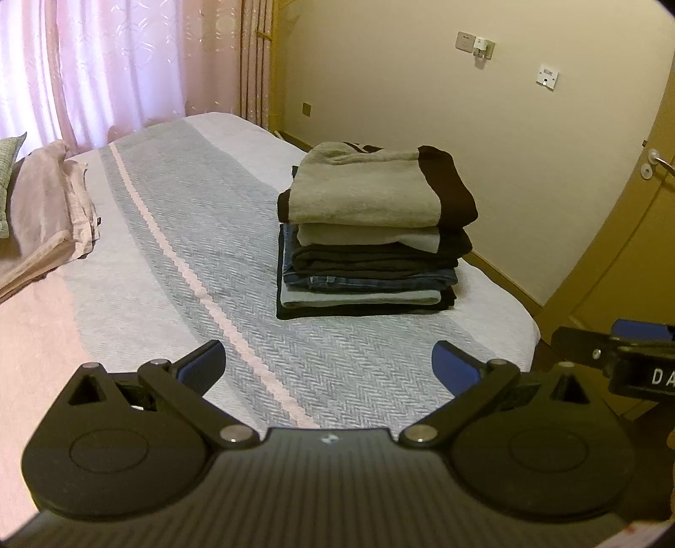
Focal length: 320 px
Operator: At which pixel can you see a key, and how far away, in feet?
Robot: I can't find the key in this picture.
Operator: Find the cream wall and give the pixel.
Robot: (485,138)
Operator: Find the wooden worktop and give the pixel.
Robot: I can't spot any wooden worktop.
Operator: Where in the image do you see a striped bedspread, and how far from the camera (in feet)?
Robot: (176,236), 2.3 ft
